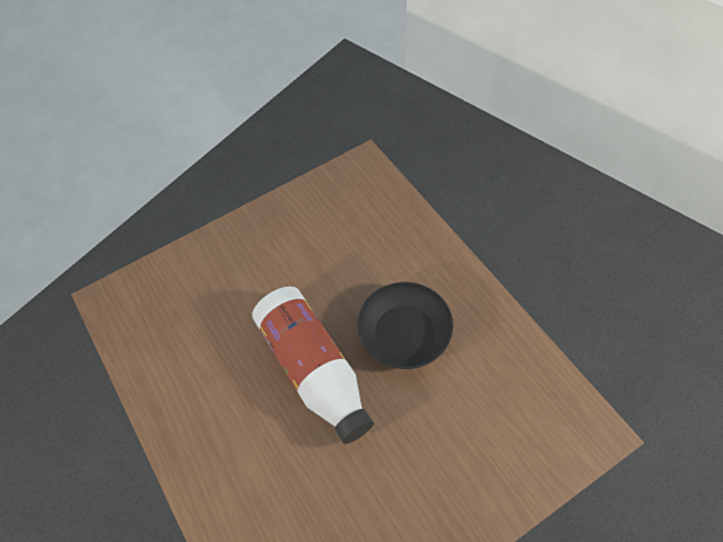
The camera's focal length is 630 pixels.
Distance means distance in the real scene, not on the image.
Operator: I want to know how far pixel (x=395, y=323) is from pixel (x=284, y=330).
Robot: About 4.2 inches.
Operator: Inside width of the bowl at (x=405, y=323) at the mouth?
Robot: About 3.3 inches.
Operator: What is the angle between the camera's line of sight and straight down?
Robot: About 31°.
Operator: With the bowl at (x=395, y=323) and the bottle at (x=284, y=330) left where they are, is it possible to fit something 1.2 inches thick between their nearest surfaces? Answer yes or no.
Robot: No.
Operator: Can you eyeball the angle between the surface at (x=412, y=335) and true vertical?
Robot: About 90°.
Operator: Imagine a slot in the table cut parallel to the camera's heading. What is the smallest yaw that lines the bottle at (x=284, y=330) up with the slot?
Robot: About 29°.
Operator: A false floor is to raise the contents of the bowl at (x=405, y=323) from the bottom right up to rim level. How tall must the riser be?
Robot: About 0.7 inches.
